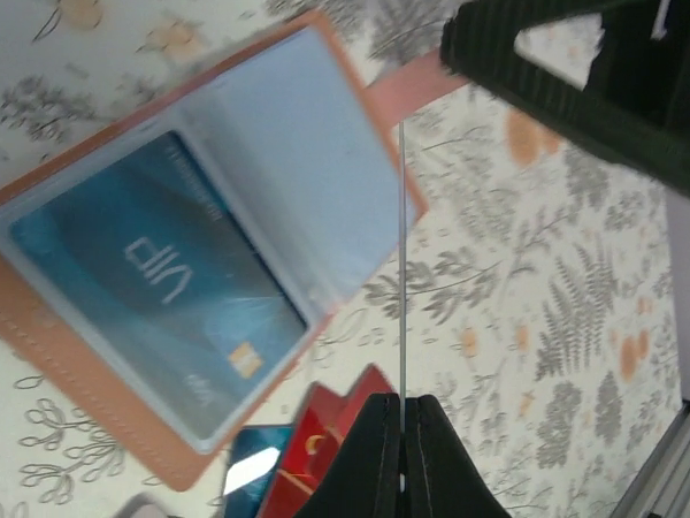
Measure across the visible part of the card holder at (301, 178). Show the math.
True size ≈ 15.6 cm
Edges: (43, 372), (336, 41)
Size in pixels = √((336 − 43)² + (372 − 41)²) = 442 px
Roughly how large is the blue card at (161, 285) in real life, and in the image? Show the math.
True size ≈ 8.6 cm
Edges: (87, 177), (243, 402)
Size in pixels = √((243 − 87)² + (402 − 177)²) = 274 px
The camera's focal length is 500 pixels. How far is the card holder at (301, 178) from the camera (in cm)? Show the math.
Distance from the camera = focal length × true size / size in pixels = 500 × 15.6 / 442 = 17.6 cm
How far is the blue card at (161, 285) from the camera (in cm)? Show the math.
Distance from the camera = focal length × true size / size in pixels = 500 × 8.6 / 274 = 15.7 cm
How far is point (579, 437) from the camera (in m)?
0.375
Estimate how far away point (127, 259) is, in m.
0.143
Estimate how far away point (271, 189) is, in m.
0.180
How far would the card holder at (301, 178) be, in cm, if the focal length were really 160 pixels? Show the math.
Distance from the camera = focal length × true size / size in pixels = 160 × 15.6 / 442 = 5.6 cm
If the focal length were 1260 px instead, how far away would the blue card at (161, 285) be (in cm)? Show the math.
Distance from the camera = focal length × true size / size in pixels = 1260 × 8.6 / 274 = 39.5 cm
